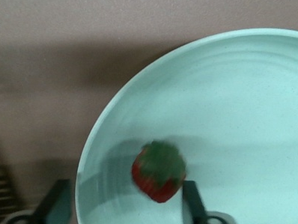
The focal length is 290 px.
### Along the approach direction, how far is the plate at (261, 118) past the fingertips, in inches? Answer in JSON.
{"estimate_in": 0.7}

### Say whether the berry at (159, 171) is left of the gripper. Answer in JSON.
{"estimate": false}

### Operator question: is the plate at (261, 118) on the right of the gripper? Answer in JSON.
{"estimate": true}

